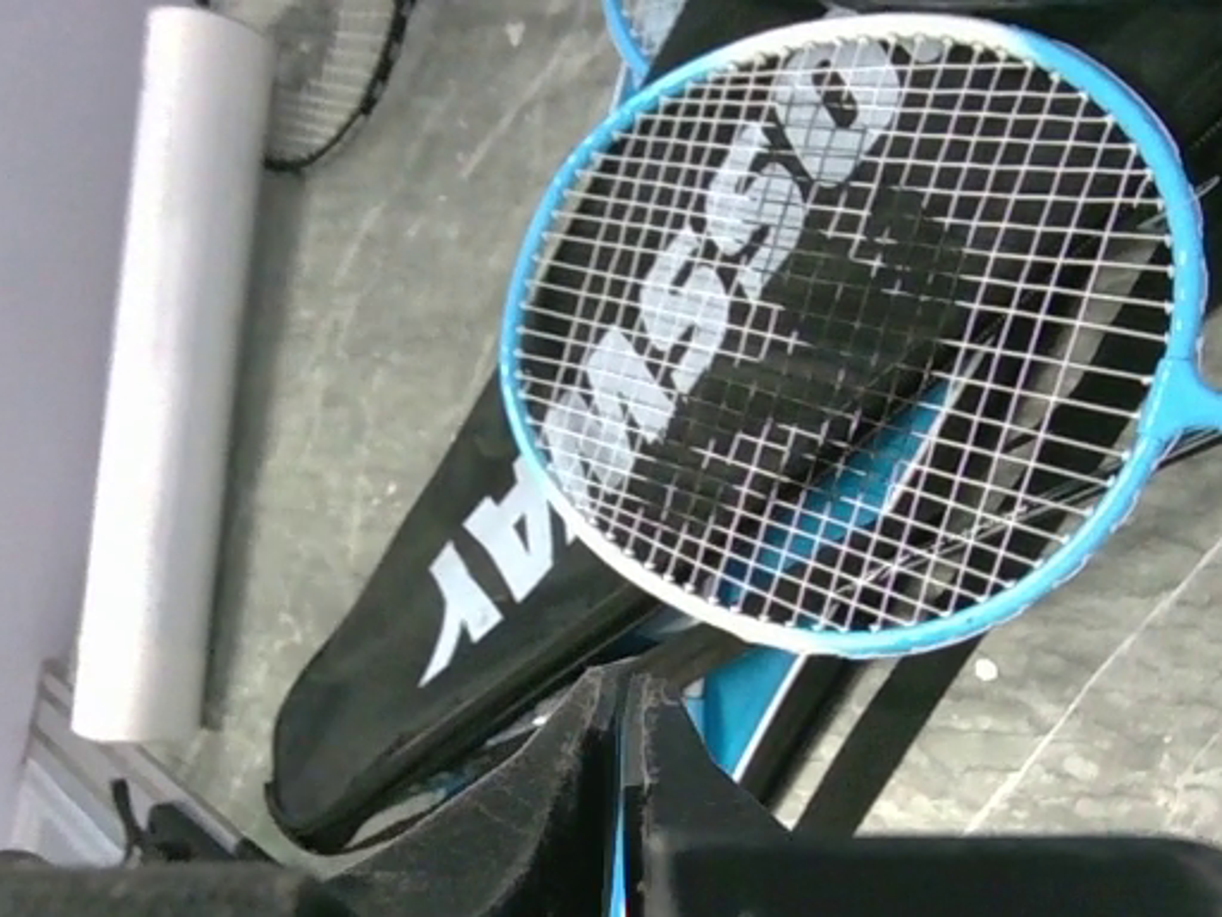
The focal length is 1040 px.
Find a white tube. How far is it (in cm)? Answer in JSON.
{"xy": [208, 58], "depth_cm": 55.2}
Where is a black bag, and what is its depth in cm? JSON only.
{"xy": [490, 610], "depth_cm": 41.8}
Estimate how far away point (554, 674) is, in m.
0.382
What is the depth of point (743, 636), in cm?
33.1
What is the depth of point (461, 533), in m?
0.434
